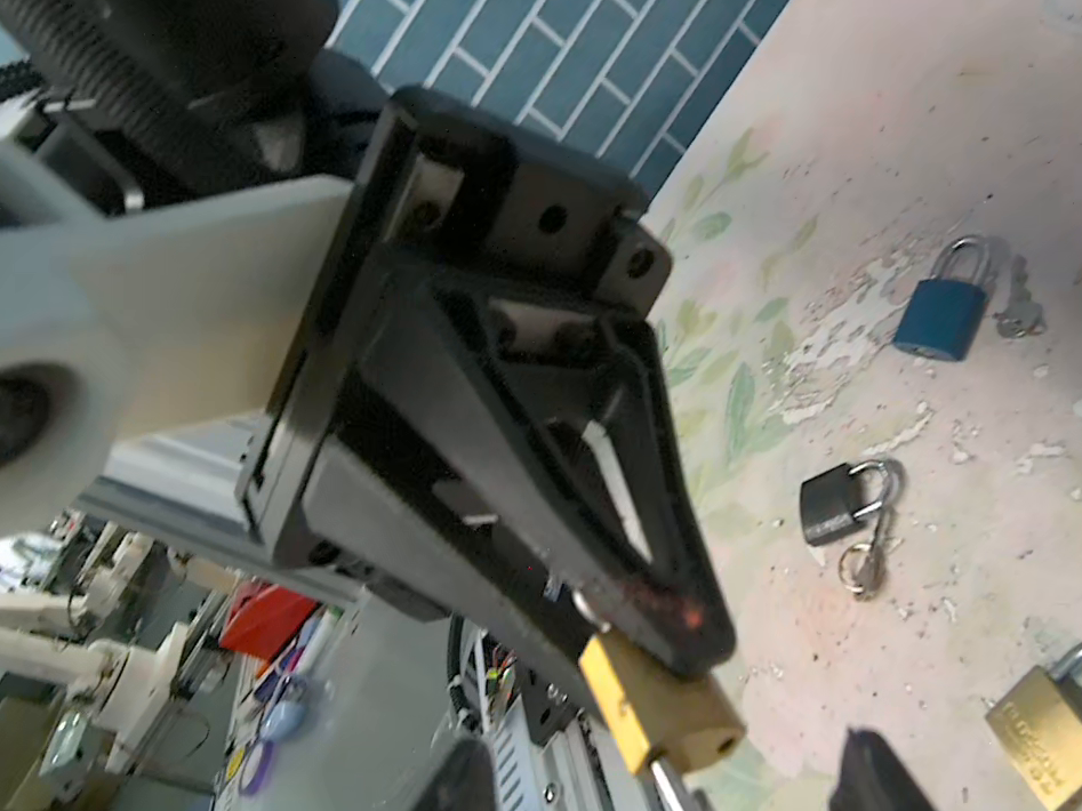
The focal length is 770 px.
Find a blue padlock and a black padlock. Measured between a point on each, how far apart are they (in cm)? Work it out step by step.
Blue padlock: pixel (936, 331), depth ≈ 37.1 cm
Black padlock: pixel (836, 503), depth ≈ 36.9 cm
Offset in the image plane ≈ 9.1 cm
Depth offset = 37.1 - 36.9 = 0.2 cm
Total distance = √(offset in the image plane² + depth offset²) = √(9.1² + 0.2²) = 9.1 cm
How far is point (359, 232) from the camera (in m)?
0.153
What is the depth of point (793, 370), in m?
0.457
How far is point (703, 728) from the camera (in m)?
0.118
